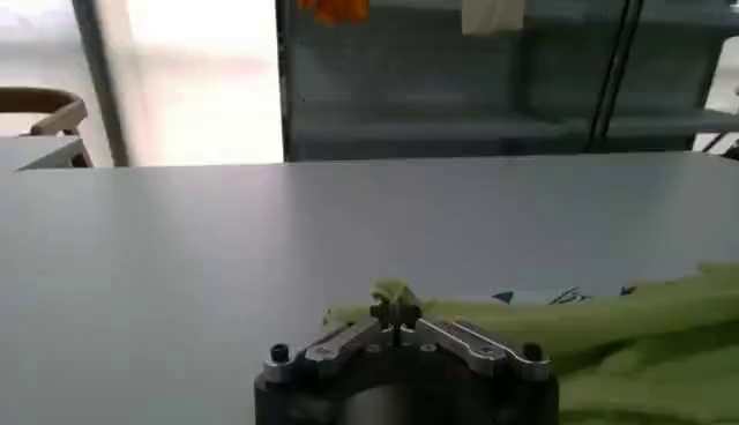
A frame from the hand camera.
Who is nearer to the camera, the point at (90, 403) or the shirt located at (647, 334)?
The point at (90, 403)
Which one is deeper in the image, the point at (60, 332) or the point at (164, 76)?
The point at (164, 76)
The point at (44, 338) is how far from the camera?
242 millimetres
